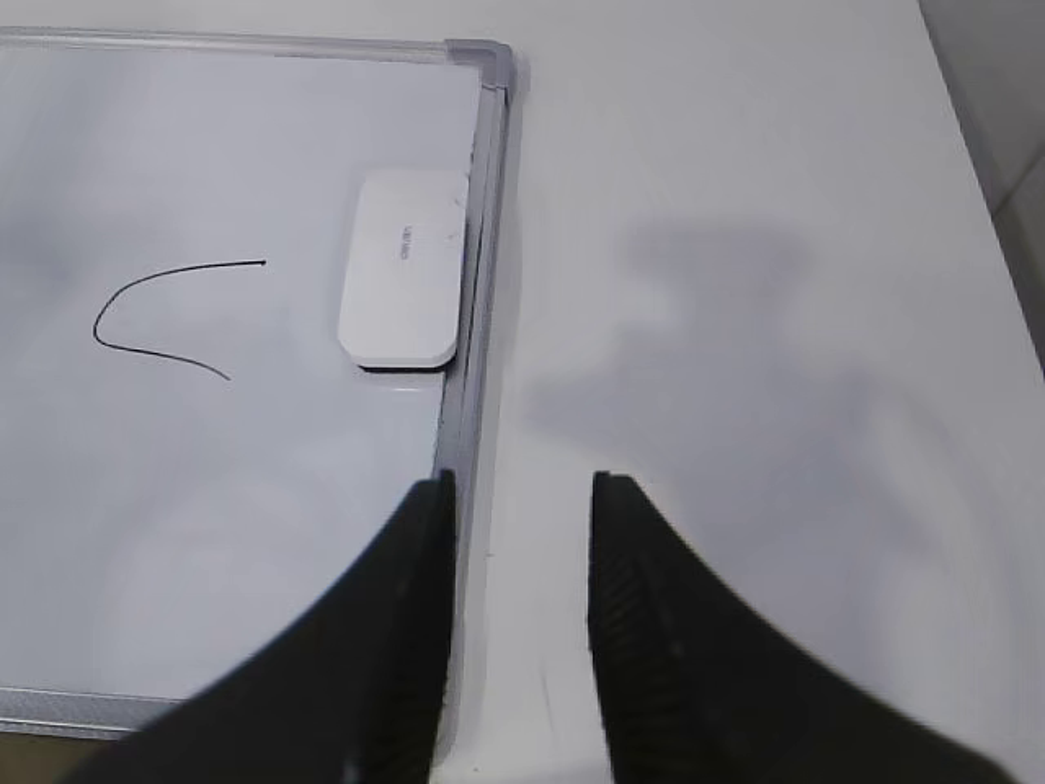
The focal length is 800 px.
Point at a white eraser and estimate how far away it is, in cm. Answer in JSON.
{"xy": [400, 298], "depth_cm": 41.3}
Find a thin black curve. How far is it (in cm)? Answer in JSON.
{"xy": [258, 262], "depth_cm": 46.4}
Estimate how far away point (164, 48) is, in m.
0.560
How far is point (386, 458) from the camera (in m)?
0.399
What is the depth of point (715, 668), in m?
0.073
